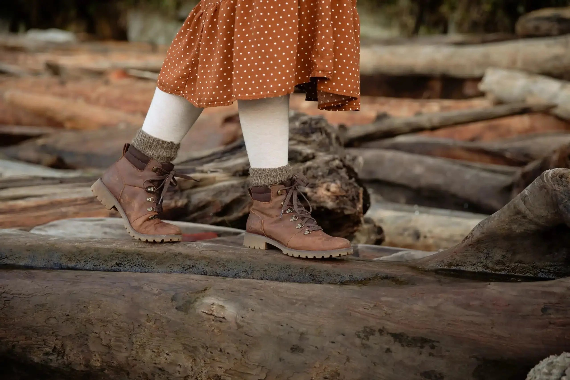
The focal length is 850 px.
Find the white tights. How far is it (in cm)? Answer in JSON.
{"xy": [252, 121], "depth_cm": 195.5}
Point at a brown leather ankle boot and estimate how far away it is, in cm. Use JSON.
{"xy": [289, 223], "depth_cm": 200.3}
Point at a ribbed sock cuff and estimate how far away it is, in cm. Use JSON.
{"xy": [155, 147], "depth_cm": 204.1}
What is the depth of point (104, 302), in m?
1.789
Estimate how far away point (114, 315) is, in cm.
177.5
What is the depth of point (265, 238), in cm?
203.0
